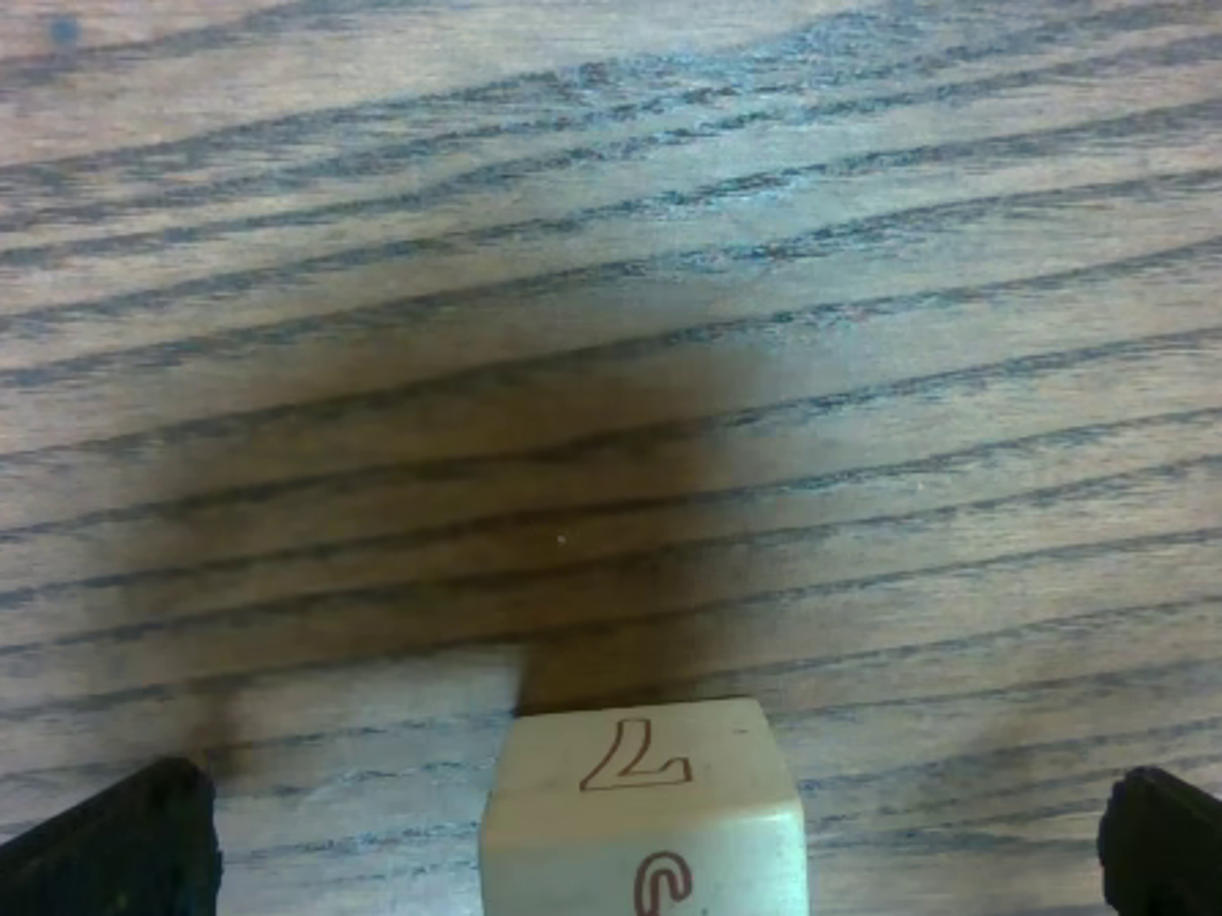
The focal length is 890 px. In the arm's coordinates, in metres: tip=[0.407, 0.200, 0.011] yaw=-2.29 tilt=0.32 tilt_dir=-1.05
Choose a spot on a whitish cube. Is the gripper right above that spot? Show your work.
Whitish cube: at (643, 821)
Where the gripper would land: (678, 813)
Gap right in the picture ≈ -0.005 m
Gap up in the picture ≈ 0.005 m
Picture right, in the arm's axes = (cos(yaw), sin(yaw)) = (cos(-2.29), sin(-2.29)) = (-0.659, -0.752)
Picture up, in the arm's axes = (-sin(yaw), cos(yaw)) = (0.752, -0.659)
Move = gap right · picture right + gap up · picture up = -0.005 · (-0.659, -0.752) + 0.005 · (0.752, -0.659) = (0.007, 0.000) m
New position = tip + move = (0.407, 0.200) + (0.007, 0.000) = (0.414, 0.200) m
Distance to move = √(0.007² + 0.000²) = 0.007 m
Lined up (within 0.02 m)? 0.007 < 0.02, so yes
